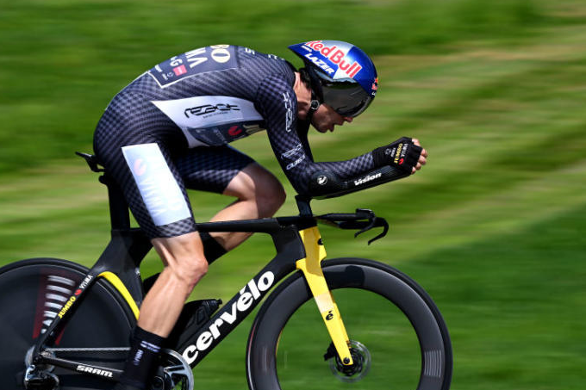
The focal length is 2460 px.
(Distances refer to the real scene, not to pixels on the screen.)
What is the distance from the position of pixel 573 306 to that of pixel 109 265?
5946 mm

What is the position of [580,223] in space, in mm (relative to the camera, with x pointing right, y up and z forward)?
(2421, -240, 20708)

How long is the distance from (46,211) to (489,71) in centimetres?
942

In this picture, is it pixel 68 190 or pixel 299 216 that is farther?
pixel 68 190

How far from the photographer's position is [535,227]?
2078 cm

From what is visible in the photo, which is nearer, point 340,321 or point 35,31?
point 340,321

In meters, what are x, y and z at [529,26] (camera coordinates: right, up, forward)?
(3.44, 2.46, 35.81)

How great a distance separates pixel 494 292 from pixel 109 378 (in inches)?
255

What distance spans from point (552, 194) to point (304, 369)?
1199cm

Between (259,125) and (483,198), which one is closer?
(259,125)

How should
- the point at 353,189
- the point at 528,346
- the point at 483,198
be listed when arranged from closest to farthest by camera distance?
1. the point at 353,189
2. the point at 528,346
3. the point at 483,198

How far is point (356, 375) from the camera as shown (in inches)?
444

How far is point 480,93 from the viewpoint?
3030 centimetres

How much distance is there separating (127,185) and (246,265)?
8.78m

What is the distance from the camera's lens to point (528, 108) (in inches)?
1144

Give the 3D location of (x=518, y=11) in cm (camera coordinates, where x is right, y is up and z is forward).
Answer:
(336, 273, 3665)

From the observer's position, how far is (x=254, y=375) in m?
11.4

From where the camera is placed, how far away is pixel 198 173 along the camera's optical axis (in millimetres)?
11662

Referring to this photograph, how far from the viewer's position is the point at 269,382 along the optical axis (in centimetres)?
1134

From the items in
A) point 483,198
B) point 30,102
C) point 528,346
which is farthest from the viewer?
point 30,102

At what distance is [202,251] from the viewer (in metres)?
11.4

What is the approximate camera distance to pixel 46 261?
39.2ft

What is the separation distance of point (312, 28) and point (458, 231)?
15.2 meters
